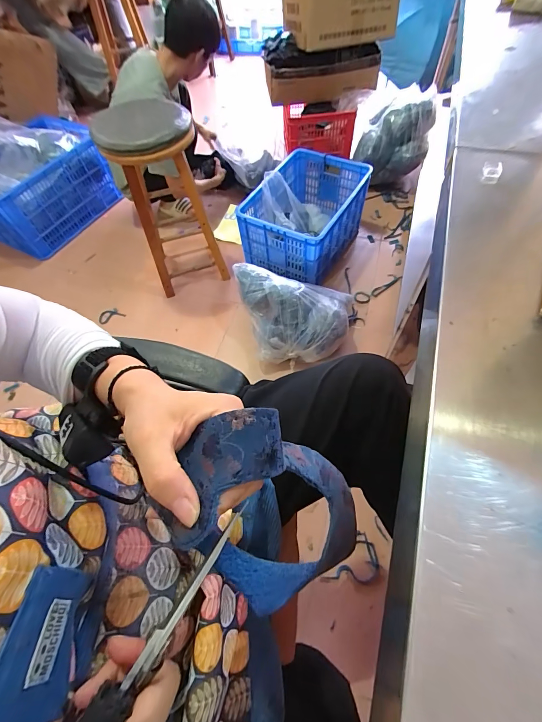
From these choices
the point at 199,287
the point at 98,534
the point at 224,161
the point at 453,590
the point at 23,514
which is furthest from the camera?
the point at 224,161

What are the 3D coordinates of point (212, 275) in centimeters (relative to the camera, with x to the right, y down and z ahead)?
(-26.2, -38.3, 147.4)

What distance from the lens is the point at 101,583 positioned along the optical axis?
0.897 ft

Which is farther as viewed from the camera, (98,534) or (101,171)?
(101,171)

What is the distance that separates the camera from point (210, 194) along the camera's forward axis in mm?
1838

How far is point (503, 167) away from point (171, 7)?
1.440m

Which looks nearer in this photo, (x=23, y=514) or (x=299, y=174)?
(x=23, y=514)

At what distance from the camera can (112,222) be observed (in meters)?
1.732

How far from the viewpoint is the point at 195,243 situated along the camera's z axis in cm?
153.1

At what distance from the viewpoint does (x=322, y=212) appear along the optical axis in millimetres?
1641

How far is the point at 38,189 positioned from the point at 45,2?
1.005 m

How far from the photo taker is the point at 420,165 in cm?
162.6

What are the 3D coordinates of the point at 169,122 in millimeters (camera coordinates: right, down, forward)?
(-310, -727, 1000)

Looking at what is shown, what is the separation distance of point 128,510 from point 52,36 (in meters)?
2.677

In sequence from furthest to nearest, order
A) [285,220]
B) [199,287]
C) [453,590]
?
1. [199,287]
2. [285,220]
3. [453,590]

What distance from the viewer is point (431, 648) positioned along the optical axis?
167 millimetres

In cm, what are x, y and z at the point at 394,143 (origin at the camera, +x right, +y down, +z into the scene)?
(58.7, -103.6, 155.8)

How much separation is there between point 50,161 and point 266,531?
1915 millimetres

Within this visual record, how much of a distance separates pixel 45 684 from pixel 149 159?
111.0 cm

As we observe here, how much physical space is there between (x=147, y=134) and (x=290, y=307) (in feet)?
2.150

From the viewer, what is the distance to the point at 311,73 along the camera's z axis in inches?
61.39

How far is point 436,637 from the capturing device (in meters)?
0.169

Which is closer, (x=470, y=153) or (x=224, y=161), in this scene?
(x=470, y=153)
